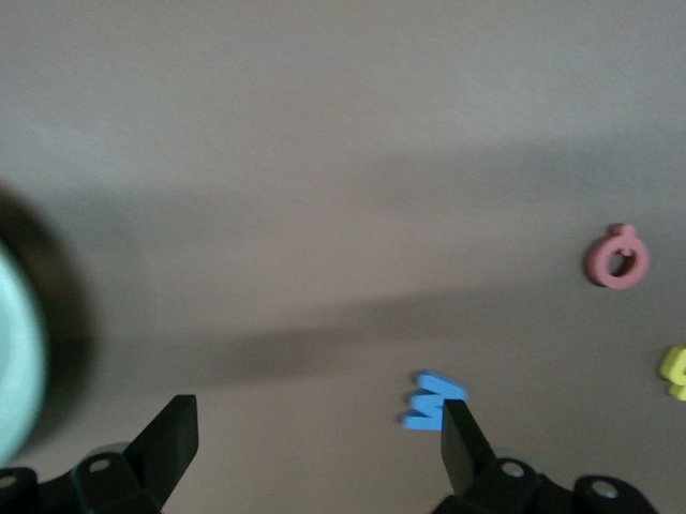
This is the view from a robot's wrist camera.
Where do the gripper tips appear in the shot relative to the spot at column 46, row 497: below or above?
above
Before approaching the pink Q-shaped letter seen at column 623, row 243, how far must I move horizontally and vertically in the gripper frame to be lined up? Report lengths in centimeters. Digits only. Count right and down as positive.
[17, -7]
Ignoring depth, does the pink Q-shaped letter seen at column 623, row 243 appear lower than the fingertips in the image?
no
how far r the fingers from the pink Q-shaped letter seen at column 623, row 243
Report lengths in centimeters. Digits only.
21
